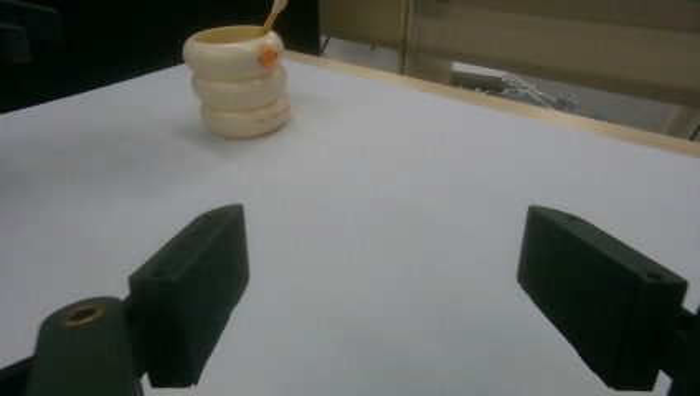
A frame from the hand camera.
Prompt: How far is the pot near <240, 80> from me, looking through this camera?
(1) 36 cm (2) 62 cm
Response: 1

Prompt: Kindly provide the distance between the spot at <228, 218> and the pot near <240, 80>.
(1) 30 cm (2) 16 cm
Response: 1

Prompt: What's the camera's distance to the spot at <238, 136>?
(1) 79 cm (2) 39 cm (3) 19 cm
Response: 2

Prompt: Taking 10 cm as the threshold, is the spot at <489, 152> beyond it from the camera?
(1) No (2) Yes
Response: 2

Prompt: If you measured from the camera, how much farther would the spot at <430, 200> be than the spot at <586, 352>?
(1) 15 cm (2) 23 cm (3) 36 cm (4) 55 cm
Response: 2

